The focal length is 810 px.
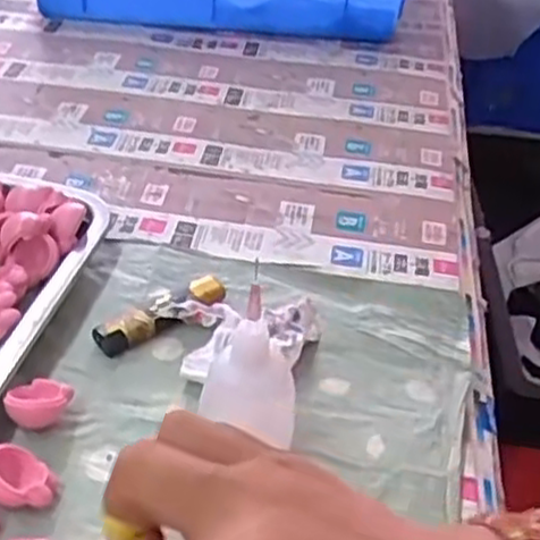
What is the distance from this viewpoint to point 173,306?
445 mm

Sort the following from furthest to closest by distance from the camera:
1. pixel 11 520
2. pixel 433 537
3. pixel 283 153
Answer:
pixel 283 153 > pixel 11 520 > pixel 433 537

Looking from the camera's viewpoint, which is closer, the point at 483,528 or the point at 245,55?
the point at 483,528

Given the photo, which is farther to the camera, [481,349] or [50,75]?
[50,75]

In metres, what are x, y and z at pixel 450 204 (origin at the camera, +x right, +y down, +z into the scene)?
(0.125, -0.045, 0.566)

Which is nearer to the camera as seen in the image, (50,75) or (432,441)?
(432,441)

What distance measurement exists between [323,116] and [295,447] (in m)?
0.326

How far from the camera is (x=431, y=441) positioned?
1.330ft

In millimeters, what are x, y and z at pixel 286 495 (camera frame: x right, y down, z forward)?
(6, 77, 279)

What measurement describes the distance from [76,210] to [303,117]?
23.2 centimetres

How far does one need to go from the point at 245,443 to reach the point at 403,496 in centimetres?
11.9

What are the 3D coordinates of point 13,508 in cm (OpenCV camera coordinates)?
(-11.3, 10.5, 35.2)

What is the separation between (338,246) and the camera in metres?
0.524

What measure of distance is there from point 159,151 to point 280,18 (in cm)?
22.6

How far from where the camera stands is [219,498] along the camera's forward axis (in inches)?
10.88

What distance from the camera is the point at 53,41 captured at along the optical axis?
0.721m

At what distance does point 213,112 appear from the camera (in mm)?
639

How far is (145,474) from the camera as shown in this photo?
27.9 centimetres

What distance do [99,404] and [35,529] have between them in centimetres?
7.2

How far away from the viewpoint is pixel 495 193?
1.038 meters

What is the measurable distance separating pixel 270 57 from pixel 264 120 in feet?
0.354

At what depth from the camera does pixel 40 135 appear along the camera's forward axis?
0.593 meters

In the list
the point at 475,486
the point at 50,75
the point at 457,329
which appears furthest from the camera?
the point at 50,75
